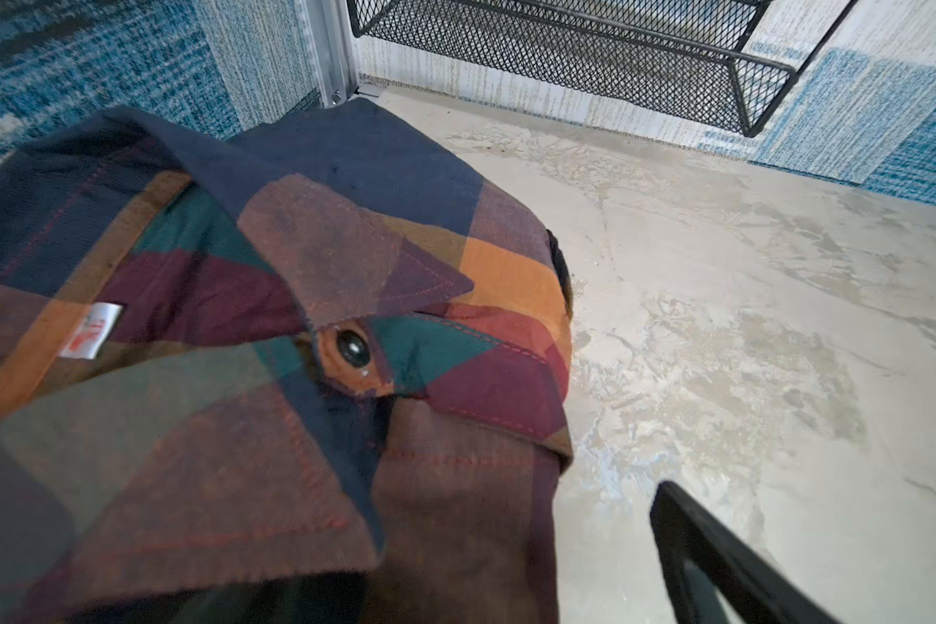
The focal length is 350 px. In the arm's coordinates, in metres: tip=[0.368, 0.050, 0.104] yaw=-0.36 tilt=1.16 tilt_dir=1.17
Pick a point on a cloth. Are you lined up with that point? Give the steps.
Cloth: pixel (248, 229)
Going straight down, the gripper lands at: (472, 513)
Gap right in the image ≈ -0.076 m
Gap up in the image ≈ 0.068 m
Image right, in the arm's axes = (cos(yaw), sin(yaw)) = (cos(-0.36), sin(-0.36)) = (0.936, -0.352)
Image up, in the arm's axes = (-sin(yaw), cos(yaw)) = (0.352, 0.936)
Move = gap right × image right + gap up × image up = -0.076 × (0.936, -0.352) + 0.068 × (0.352, 0.936) = (-0.047, 0.090) m
Goal = tip + move = (0.368, 0.050) + (-0.047, 0.090) = (0.321, 0.140) m
Length of the move = √((-0.047)² + 0.090²) = 0.102 m
Lined up (within 0.02 m)? 0.102 ≥ 0.02, so no
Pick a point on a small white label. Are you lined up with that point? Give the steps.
Small white label: pixel (92, 331)
Going straight down, the gripper lands at: (472, 513)
Gap right in the image ≈ -0.139 m
Gap up in the image ≈ 0.054 m
Image right, in the arm's axes = (cos(yaw), sin(yaw)) = (cos(-0.36), sin(-0.36)) = (0.936, -0.352)
Image up, in the arm's axes = (-sin(yaw), cos(yaw)) = (0.352, 0.936)
Move = gap right × image right + gap up × image up = -0.139 × (0.936, -0.352) + 0.054 × (0.352, 0.936) = (-0.111, 0.099) m
Goal = tip + move = (0.368, 0.050) + (-0.111, 0.099) = (0.257, 0.149) m
Length of the move = √((-0.111)² + 0.099²) = 0.149 m
Lined up (within 0.02 m)? 0.149 ≥ 0.02, so no
